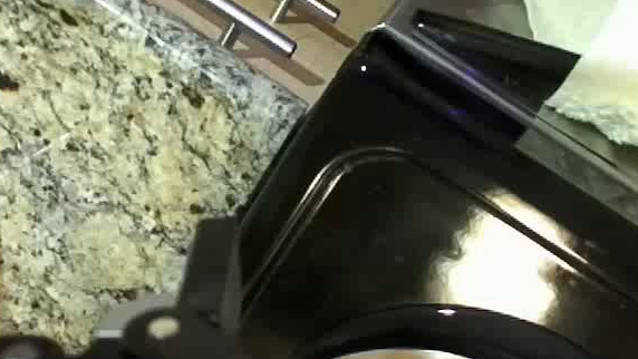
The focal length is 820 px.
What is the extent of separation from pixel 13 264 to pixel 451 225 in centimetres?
25.3

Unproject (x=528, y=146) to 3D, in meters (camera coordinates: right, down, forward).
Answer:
(0.082, -0.013, 0.322)

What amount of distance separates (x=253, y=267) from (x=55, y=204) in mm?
136

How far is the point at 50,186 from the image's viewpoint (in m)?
0.426

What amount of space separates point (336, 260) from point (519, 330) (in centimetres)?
7.9

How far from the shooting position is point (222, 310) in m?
0.126

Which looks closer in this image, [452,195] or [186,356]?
[186,356]

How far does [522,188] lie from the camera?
317 mm

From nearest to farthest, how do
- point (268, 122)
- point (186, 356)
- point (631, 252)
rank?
1. point (186, 356)
2. point (631, 252)
3. point (268, 122)

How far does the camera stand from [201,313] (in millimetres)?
123

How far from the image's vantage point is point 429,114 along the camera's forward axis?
0.320 metres

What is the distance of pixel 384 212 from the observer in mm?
332

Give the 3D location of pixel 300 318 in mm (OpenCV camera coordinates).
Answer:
(-8, 61, 359)

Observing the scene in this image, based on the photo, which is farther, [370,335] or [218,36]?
[218,36]

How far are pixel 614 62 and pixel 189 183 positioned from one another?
210 mm

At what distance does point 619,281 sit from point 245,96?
0.598 ft

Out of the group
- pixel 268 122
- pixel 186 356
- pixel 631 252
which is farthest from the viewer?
pixel 268 122

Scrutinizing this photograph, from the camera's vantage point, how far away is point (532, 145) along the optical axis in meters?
0.324

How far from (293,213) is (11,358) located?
9.36 inches

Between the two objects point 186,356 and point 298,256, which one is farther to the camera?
point 298,256

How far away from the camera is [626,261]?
31.3cm

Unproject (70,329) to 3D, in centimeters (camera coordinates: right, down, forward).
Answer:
(-13.8, 8.4, 45.6)

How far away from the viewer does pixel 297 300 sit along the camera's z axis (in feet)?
1.169
